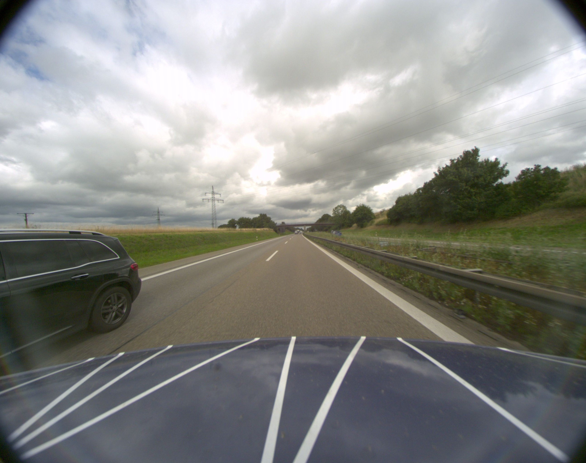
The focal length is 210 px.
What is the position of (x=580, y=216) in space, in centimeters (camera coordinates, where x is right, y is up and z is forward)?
(2139, 132, 1536)

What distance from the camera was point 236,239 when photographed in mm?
36970

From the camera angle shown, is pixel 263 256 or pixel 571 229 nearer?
pixel 263 256

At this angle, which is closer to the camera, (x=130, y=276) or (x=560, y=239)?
(x=130, y=276)

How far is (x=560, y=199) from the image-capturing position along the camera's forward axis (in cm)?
1832

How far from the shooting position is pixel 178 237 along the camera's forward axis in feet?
67.5

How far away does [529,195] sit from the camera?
19250mm

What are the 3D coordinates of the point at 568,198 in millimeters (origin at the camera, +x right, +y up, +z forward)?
(22404, 2867, 16817)

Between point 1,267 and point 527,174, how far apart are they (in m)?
31.6

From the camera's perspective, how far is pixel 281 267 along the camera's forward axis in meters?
9.66

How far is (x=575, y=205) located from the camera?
53.7 feet

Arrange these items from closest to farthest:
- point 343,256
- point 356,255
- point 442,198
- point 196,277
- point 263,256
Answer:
point 196,277, point 356,255, point 343,256, point 263,256, point 442,198

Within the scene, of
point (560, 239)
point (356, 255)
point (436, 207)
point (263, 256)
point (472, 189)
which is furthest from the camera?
point (436, 207)

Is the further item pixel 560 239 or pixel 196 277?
pixel 560 239

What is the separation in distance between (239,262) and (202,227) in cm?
2290

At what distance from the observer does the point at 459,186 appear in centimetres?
2421

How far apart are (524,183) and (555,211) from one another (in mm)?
3437

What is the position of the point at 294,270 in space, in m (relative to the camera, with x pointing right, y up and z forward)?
(-0.01, -1.59, 8.83)

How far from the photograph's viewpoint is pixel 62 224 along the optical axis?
1463cm

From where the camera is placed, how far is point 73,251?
10.1 ft

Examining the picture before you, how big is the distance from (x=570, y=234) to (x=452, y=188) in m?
12.7

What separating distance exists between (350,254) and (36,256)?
36.6 ft

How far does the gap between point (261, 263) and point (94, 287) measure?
8.22 m
